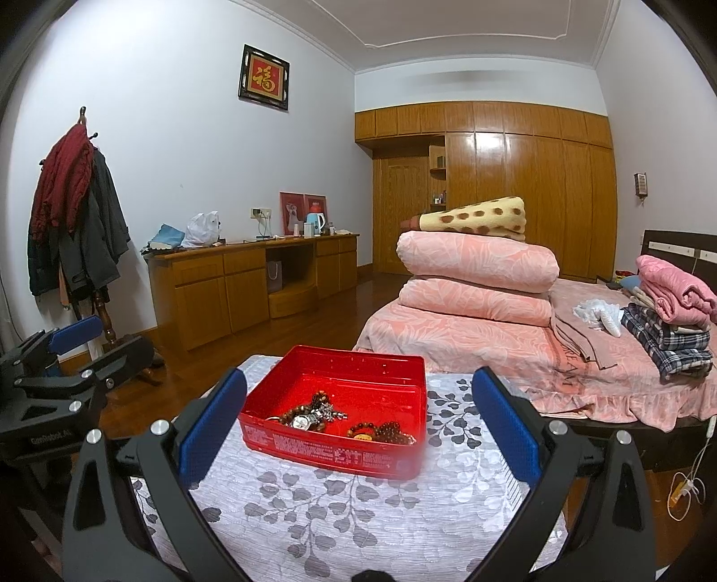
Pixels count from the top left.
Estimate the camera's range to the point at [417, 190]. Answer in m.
3.75 meters
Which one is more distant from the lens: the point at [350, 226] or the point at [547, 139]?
the point at [350, 226]
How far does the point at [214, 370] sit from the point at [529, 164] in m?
3.66 meters
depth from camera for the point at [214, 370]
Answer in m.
1.37 meters
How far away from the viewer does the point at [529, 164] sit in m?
2.56 meters
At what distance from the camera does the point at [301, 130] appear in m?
2.62 meters
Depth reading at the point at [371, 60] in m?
2.90 meters
